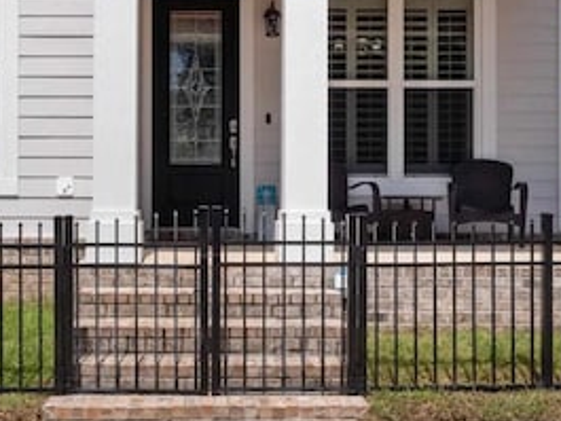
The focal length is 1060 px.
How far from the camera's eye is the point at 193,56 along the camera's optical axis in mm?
11475

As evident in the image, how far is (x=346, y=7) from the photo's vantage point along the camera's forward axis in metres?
11.6

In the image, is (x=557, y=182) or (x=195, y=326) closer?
(x=195, y=326)

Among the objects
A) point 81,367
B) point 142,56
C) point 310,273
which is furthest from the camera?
point 142,56

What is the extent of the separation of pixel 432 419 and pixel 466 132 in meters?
5.72

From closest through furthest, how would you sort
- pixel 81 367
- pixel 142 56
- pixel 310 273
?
pixel 81 367, pixel 310 273, pixel 142 56

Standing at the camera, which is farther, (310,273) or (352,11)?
(352,11)

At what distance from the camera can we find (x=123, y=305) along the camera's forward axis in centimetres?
762

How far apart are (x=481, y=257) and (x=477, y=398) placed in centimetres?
267

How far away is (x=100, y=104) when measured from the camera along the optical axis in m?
8.72

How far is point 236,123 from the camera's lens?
37.4 feet

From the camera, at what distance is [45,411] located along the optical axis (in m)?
6.29

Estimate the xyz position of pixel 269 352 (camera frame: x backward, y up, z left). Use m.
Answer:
(-7.35, -0.98, 0.08)

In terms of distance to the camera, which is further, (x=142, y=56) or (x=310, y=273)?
(x=142, y=56)

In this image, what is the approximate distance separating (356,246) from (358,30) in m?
5.36

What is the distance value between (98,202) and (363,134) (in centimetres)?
377

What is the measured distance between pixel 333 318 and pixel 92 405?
6.76 ft

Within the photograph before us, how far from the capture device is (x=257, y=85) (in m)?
11.3

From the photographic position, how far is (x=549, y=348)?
6.98m

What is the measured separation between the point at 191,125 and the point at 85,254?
310 cm

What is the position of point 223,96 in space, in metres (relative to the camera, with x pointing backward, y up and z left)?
(-11.46, 1.24, 0.62)

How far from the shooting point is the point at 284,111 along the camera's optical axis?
349 inches

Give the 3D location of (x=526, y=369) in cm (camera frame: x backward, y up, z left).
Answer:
(-754, -111, -171)
